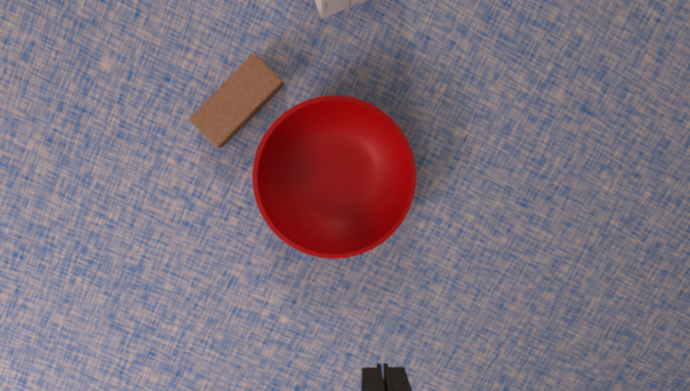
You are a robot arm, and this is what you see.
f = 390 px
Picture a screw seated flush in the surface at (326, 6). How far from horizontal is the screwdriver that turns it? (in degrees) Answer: 0 deg
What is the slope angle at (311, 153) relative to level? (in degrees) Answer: 0 deg
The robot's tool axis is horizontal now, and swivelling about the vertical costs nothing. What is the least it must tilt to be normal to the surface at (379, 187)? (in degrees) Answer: 52 deg
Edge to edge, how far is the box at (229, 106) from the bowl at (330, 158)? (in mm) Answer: 19 millimetres
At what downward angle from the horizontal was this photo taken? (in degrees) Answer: 80 deg
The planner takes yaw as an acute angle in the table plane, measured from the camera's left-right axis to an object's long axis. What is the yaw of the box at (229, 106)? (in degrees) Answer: 44 deg
